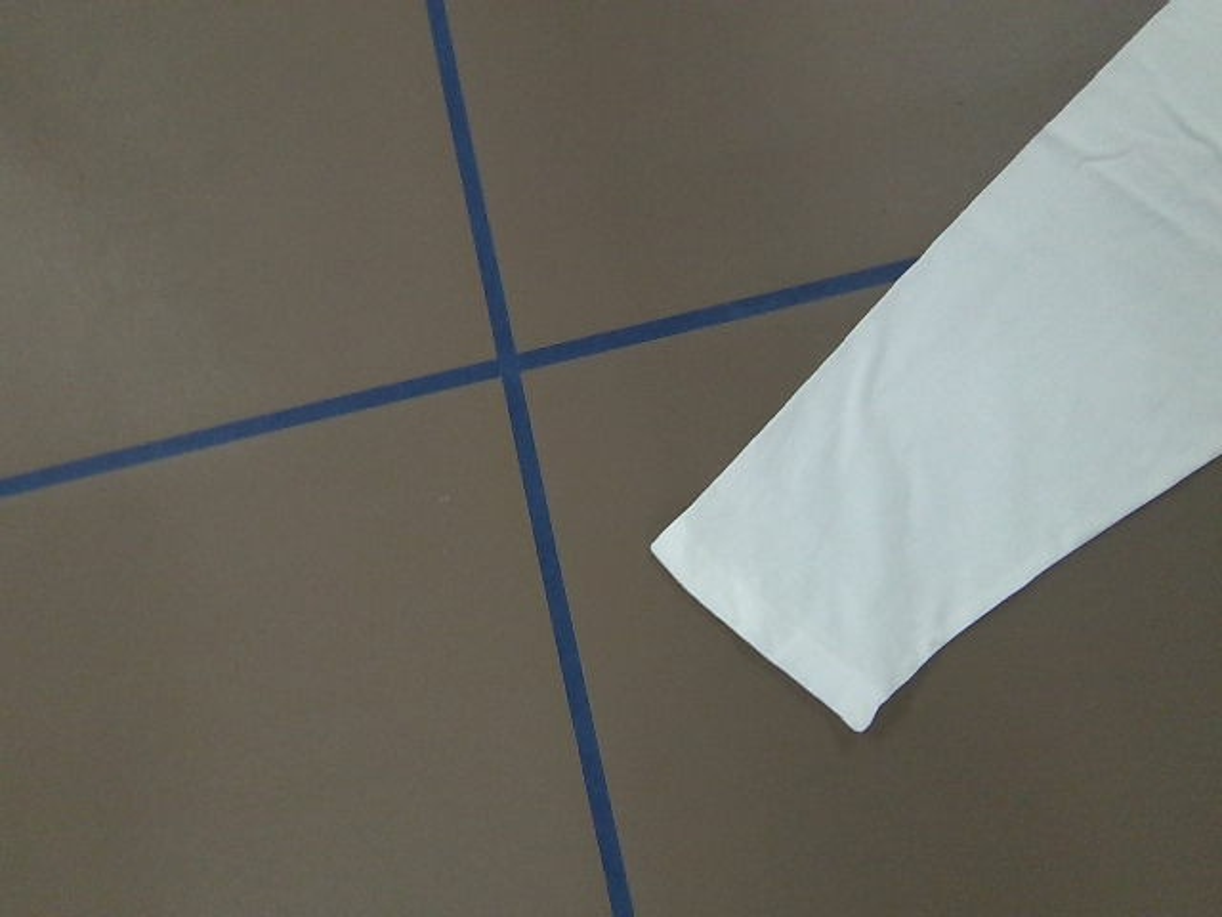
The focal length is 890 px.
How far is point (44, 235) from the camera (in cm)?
48.6
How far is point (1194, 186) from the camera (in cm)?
45.3
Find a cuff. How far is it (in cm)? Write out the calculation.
Location: (770, 639)
Opposite edges: (661, 537), (873, 712)
Size in pixels = √((873 − 661)² + (712 − 537)²) = 275 px
True size ≈ 13.1 cm
Distance from the camera = focal length × true size ÷ size in pixels = 890 × 13.1 ÷ 275 = 42.4 cm
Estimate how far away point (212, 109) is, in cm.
49.2
